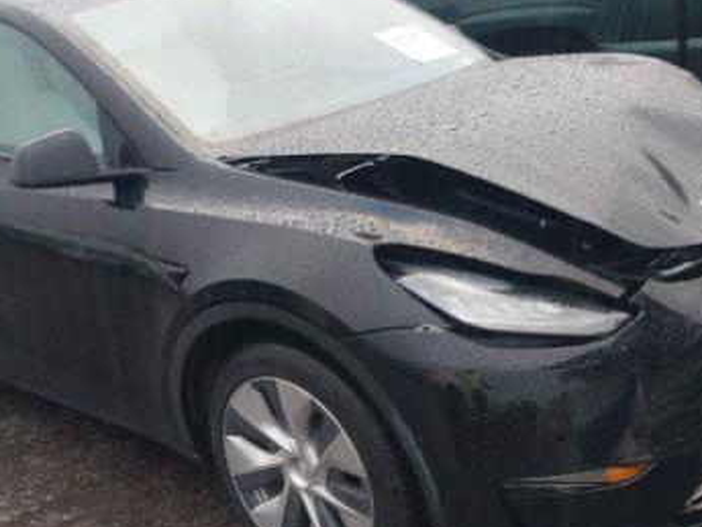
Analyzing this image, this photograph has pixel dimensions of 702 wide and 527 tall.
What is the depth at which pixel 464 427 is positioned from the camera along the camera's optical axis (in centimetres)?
242

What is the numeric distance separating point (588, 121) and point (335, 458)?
3.81 ft

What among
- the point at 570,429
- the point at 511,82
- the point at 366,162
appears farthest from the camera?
the point at 511,82

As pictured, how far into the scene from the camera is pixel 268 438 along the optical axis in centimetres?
284

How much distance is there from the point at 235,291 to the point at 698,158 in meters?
1.31

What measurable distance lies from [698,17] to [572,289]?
3.88 meters

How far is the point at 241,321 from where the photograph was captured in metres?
2.81

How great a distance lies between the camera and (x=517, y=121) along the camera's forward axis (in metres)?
3.01

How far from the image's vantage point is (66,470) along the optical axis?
3.80 meters

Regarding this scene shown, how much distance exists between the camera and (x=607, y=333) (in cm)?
240

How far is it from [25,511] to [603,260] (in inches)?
84.6

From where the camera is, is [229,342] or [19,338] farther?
[19,338]

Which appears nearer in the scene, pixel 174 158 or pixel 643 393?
pixel 643 393

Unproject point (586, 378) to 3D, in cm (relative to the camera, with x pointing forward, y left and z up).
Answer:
(236, -50, -25)

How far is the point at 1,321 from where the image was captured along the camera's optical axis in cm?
366

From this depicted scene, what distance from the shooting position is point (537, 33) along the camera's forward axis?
630 cm

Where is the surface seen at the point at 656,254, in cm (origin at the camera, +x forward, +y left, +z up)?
(257, -70, 2)

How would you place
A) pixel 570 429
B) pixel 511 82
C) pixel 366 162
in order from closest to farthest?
1. pixel 570 429
2. pixel 366 162
3. pixel 511 82

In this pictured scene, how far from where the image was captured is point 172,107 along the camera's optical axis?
317 cm

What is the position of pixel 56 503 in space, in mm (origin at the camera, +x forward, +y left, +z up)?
(3593, 1004, -818)

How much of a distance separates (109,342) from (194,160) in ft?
2.15

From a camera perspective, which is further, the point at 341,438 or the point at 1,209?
the point at 1,209

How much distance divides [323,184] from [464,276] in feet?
1.64
